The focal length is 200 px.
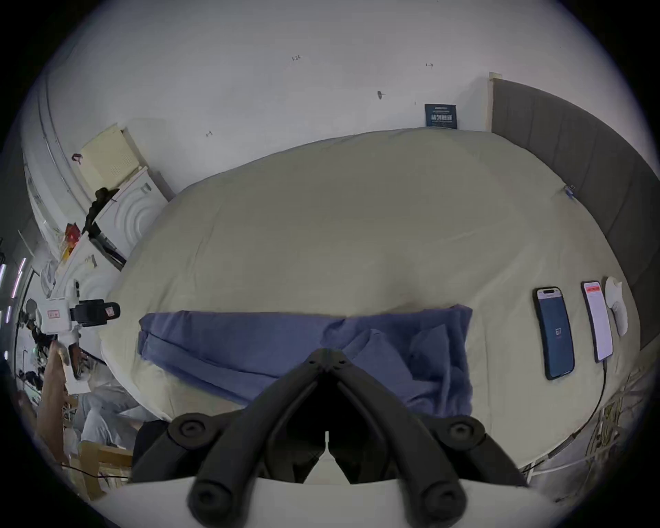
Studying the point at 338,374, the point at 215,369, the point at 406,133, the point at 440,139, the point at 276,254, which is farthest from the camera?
the point at 406,133

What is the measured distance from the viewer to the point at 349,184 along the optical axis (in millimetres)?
490

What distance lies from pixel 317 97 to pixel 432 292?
0.990 m

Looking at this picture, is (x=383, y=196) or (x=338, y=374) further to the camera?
(x=383, y=196)

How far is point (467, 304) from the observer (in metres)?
0.232

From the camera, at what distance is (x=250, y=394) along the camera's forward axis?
0.712 feet

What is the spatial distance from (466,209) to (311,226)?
1.108 ft

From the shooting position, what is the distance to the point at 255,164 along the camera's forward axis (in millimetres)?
890

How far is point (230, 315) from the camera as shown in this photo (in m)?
0.309

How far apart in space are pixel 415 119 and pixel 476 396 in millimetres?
1101

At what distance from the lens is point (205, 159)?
0.987m

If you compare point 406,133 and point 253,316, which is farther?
point 406,133

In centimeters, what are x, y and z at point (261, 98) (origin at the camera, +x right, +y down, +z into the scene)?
(-35.2, -84.7, 71.5)

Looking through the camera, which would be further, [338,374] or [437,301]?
[437,301]

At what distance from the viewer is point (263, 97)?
0.716m

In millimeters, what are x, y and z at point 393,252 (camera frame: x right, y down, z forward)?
(107, -20, 320)

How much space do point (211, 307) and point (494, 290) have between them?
0.504 m

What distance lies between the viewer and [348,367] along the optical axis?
0.078m

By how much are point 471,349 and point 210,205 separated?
0.909m

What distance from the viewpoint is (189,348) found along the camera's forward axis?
0.272m

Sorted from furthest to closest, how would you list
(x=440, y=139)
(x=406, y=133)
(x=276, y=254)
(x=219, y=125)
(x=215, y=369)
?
(x=219, y=125)
(x=406, y=133)
(x=440, y=139)
(x=276, y=254)
(x=215, y=369)

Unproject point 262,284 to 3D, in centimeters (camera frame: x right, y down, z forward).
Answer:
(-12.5, 3.6, 34.7)
